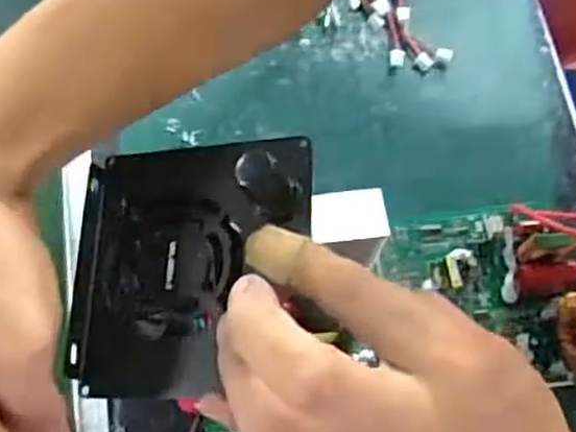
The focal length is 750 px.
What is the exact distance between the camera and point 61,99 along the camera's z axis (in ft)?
0.880

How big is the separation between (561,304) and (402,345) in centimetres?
16.3

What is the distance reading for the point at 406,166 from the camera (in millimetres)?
416

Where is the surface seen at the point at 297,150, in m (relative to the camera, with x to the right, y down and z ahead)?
(0.004, -0.025, 0.288)

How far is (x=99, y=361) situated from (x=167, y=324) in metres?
0.029

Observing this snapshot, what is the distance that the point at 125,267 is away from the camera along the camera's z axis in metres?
0.289

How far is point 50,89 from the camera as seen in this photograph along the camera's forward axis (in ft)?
0.867

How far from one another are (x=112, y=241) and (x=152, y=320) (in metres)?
0.038

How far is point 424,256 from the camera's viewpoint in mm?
385

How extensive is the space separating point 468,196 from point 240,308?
226 millimetres

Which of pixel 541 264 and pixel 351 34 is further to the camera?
pixel 351 34

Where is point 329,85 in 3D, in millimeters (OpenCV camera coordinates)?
(23, -75, 429)

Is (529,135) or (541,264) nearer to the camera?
(541,264)

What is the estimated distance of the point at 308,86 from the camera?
1.407 ft

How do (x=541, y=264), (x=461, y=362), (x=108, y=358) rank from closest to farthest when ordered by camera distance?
1. (x=461, y=362)
2. (x=108, y=358)
3. (x=541, y=264)

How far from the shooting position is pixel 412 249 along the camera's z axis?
0.386m

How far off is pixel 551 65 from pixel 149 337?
0.294m

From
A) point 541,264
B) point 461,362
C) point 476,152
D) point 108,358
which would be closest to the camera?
point 461,362

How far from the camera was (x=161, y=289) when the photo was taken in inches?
11.15

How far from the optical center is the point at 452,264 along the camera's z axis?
1.221 feet

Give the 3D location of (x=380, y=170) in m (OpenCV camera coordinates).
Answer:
(0.051, -0.025, 0.413)

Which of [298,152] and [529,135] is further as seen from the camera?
[529,135]

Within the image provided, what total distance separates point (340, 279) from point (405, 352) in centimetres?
3.3
